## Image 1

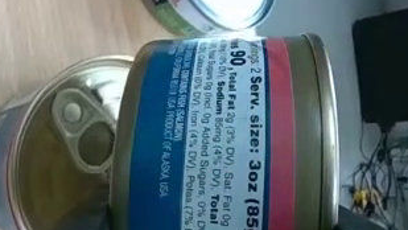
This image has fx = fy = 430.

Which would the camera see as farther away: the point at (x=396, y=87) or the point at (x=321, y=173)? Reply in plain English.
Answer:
It would be the point at (x=396, y=87).
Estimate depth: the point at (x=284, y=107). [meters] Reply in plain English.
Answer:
Looks like 0.09 metres.
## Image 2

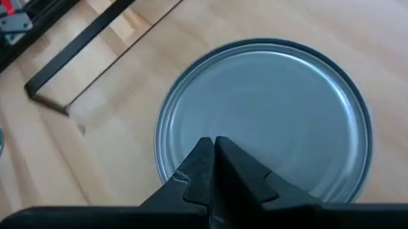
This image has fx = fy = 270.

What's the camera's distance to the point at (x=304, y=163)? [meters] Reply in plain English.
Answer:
Its depth is about 0.12 metres.
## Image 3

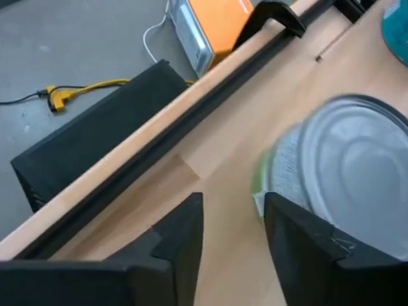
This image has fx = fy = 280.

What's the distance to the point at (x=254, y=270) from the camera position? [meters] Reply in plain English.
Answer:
Approximately 0.31 metres.
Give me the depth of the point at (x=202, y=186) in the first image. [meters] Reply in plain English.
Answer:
Roughly 0.08 metres.
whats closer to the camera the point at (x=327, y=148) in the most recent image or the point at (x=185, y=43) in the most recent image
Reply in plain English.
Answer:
Should be the point at (x=327, y=148) in the most recent image.
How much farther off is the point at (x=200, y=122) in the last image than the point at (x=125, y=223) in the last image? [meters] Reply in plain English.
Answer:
Approximately 0.05 metres.
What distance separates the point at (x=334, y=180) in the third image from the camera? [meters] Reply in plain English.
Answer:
Roughly 0.13 metres from the viewpoint.
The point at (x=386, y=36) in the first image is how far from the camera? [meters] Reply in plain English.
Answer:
Estimated at 2.39 metres.
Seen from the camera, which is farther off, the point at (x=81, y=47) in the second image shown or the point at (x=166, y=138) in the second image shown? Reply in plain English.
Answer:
The point at (x=81, y=47) in the second image shown.
